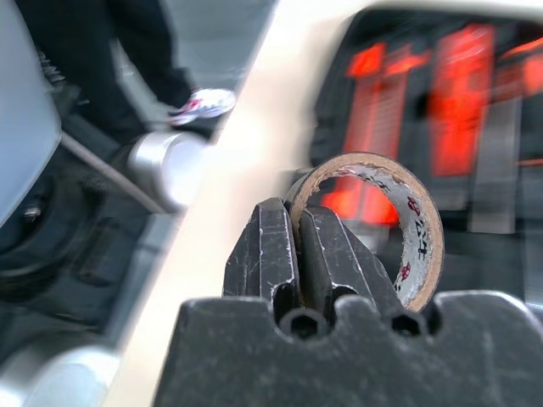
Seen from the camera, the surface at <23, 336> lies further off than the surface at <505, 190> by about 130mm.
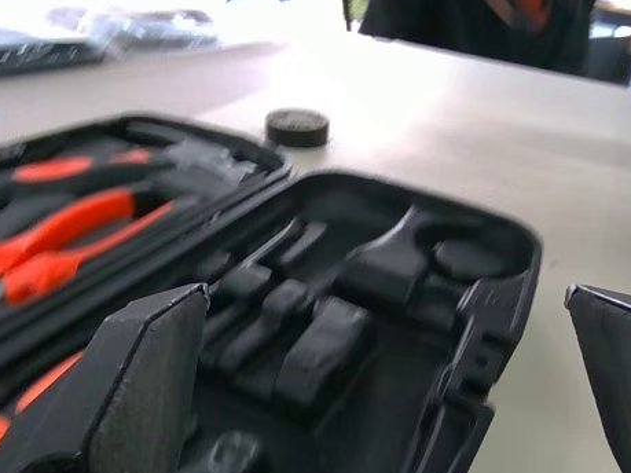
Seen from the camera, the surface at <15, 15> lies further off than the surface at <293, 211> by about 327mm.
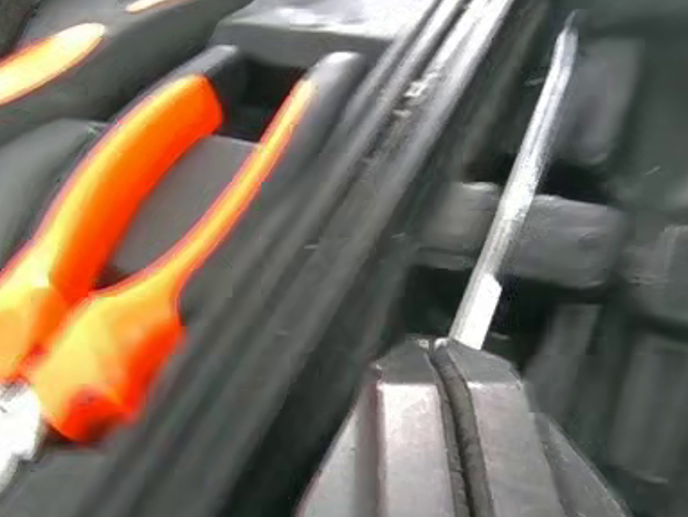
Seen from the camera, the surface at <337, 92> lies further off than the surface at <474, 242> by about 26mm.
